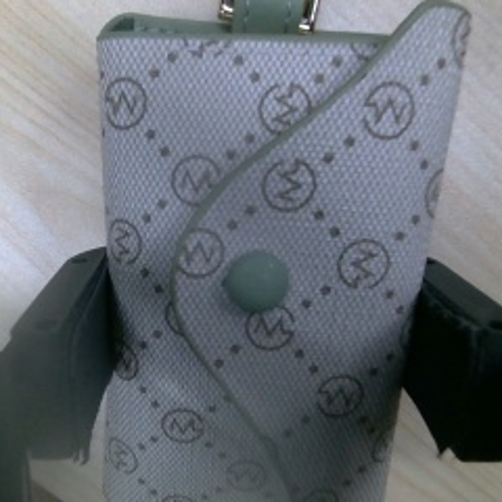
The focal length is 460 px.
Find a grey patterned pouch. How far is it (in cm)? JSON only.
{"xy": [279, 130], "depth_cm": 6.9}
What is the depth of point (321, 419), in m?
0.080
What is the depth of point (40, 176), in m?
0.108
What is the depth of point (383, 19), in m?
0.092
